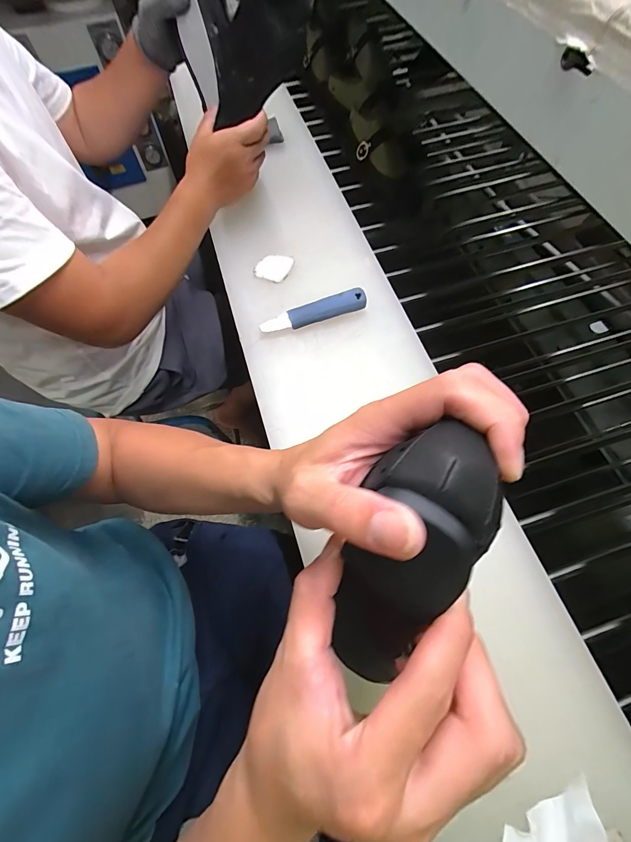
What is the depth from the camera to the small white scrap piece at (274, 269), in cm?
56.2
